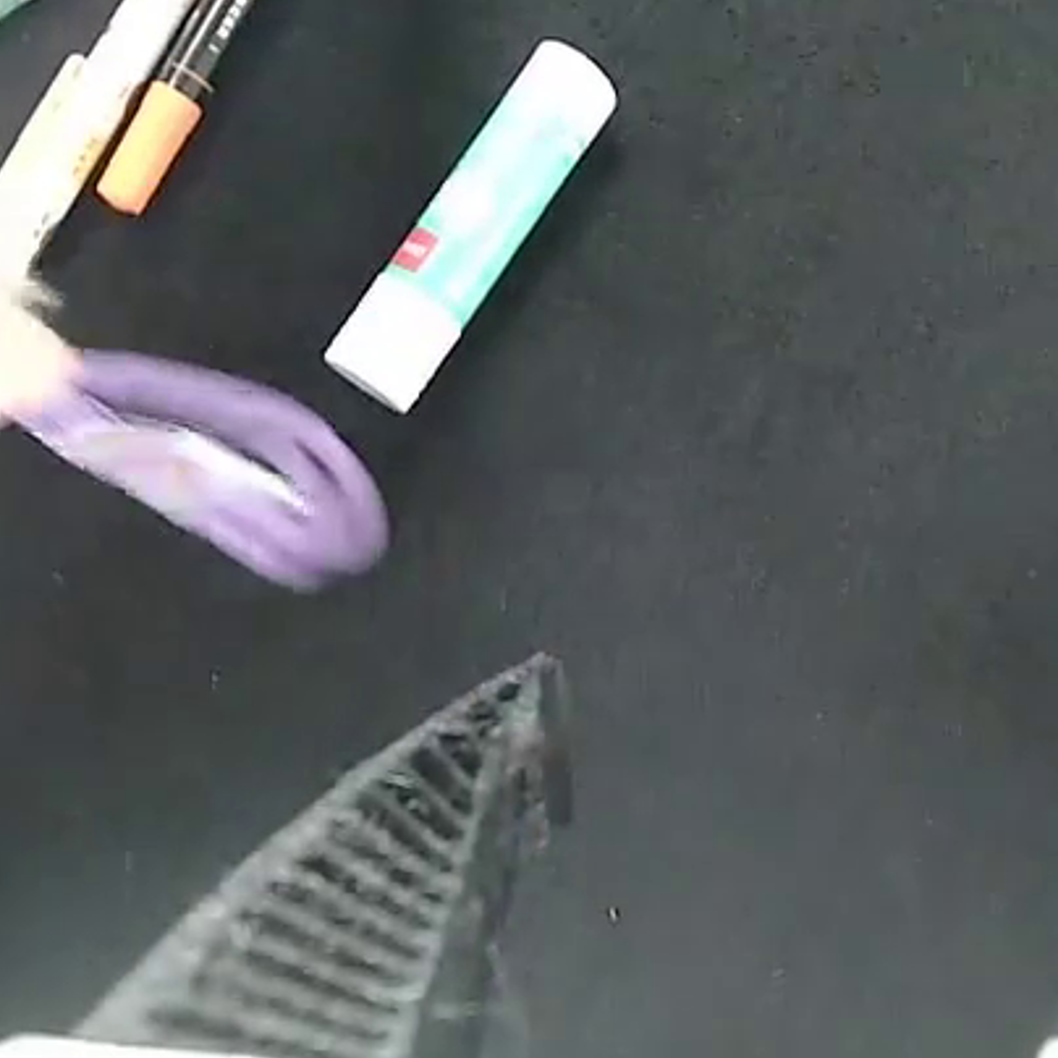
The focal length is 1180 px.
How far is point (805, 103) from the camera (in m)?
0.265
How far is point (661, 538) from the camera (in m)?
0.257
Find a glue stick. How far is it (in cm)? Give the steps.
Position in the image: (467, 223)
Edge pixels: (361, 390), (590, 58)
Size in the image = sqrt((590 - 361)^2 + (390 - 58)^2) = 403 px
True size ≈ 8.4 cm
Depth = focal length * true size / size in the image = 1180 * 8.4 / 403 = 24.6 cm
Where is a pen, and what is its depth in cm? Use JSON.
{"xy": [98, 74], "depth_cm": 23.9}
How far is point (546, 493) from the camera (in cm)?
25.5
